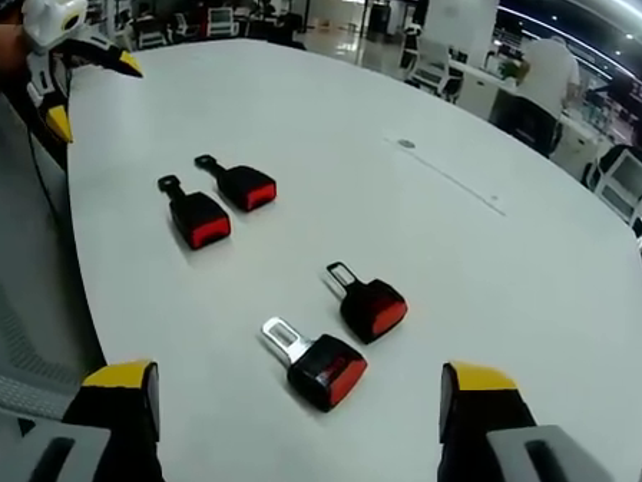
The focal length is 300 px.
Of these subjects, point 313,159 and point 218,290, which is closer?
point 218,290

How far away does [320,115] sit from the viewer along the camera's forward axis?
0.713 m

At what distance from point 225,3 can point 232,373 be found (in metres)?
5.888

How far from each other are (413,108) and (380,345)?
0.910 metres

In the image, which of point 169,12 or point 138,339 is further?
point 169,12

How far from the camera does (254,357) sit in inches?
9.60

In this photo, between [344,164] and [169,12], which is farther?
[169,12]

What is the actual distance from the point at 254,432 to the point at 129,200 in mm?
345

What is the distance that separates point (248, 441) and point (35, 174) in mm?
439

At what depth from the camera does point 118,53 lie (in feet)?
0.893

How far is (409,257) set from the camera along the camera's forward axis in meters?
0.378

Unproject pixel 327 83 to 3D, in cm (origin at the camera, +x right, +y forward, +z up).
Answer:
(3.4, 97.0, 54.8)

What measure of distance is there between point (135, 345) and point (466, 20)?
4.737 metres

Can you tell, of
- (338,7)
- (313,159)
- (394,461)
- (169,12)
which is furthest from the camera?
(338,7)

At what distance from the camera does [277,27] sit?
14.473 ft

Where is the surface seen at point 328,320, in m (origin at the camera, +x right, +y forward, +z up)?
(0.009, 0.288, -0.077)

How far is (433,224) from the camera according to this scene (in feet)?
1.471

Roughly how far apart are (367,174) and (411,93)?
2.691ft

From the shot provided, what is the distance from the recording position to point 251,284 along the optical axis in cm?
30.3

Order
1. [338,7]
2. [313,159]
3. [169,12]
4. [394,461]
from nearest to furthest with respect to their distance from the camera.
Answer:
[394,461] < [313,159] < [169,12] < [338,7]

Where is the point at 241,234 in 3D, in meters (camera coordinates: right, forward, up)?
(-0.095, 0.355, 0.008)

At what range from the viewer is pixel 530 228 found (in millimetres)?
515

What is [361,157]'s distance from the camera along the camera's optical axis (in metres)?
0.580
